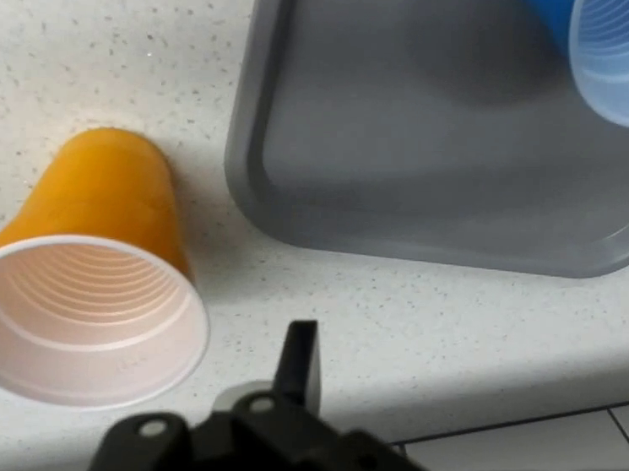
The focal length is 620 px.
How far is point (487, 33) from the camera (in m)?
0.320
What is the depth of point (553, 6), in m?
0.227
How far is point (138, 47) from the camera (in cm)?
28.8
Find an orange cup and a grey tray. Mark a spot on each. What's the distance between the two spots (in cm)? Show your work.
Orange cup: pixel (77, 324), depth ≈ 28.2 cm
Grey tray: pixel (421, 149), depth ≈ 35.5 cm
Gap across the image ≈ 18.9 cm
Depth gap = 35.5 − 28.2 = 7.3 cm
Total distance = √(gap across the image² + depth gap²) = √(18.9² + 7.3²) = 20.3 cm
